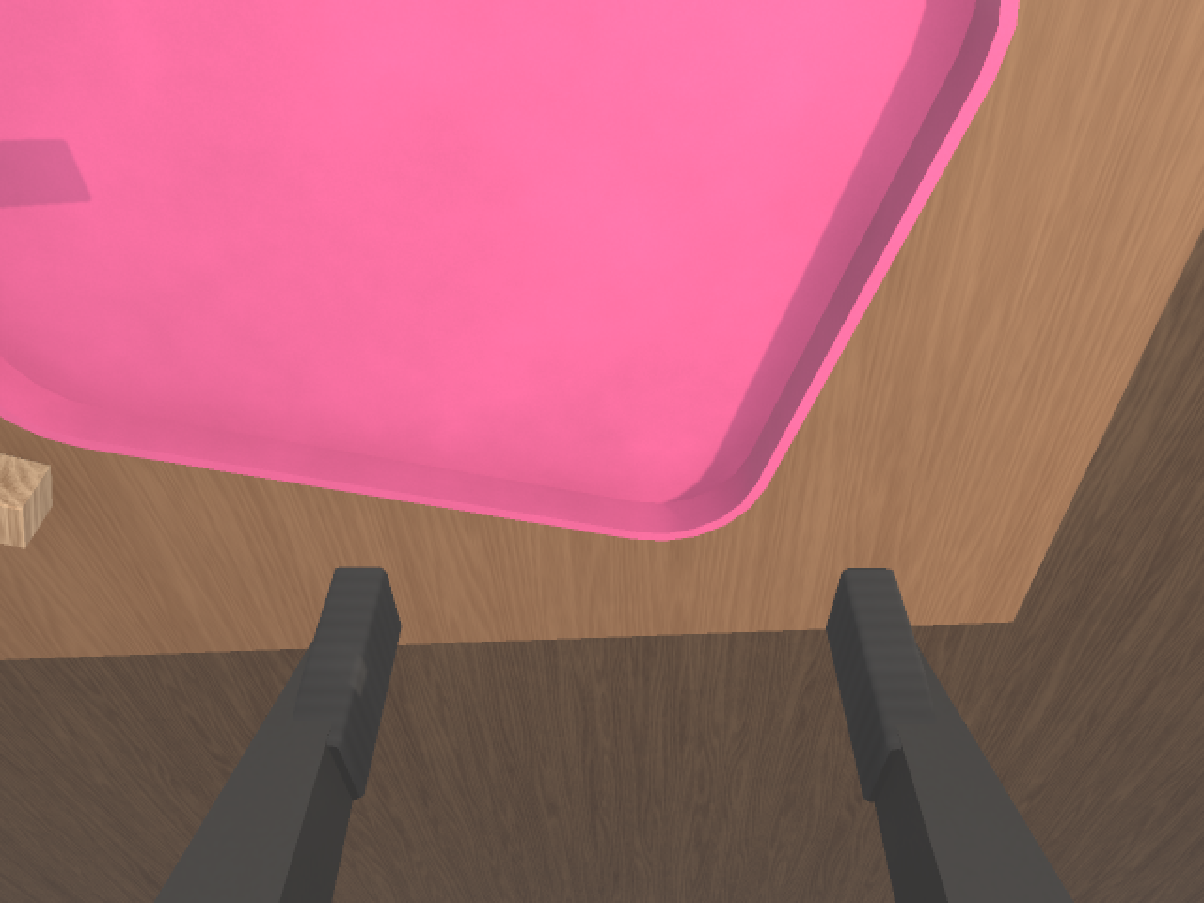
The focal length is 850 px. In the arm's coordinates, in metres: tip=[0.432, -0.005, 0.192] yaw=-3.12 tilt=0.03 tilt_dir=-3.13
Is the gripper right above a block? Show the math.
Block: at (23, 499)
Spot straight below the gripper: (598, 135)
Error right in the picture ≈ -0.223 m
Error up in the picture ≈ -0.130 m
Picture right, in the arm's axes = (cos(yaw), sin(yaw)) = (cos(-3.12), sin(-3.12)) = (-1.000, -0.022)
Picture up, in the arm's axes = (-sin(yaw), cos(yaw)) = (0.022, -1.000)
Move = error right · picture right + error up · picture up = -0.223 · (-1.000, -0.022) + (-0.130) · (0.022, -1.000) = (0.220, 0.135) m
New position = tip + move = (0.432, -0.005) + (0.220, 0.135) = (0.652, 0.130) m
Distance to move = √(0.220² + 0.135²) = 0.258 m
Lined up (within 0.02 m)? 0.258 ≥ 0.02, so no
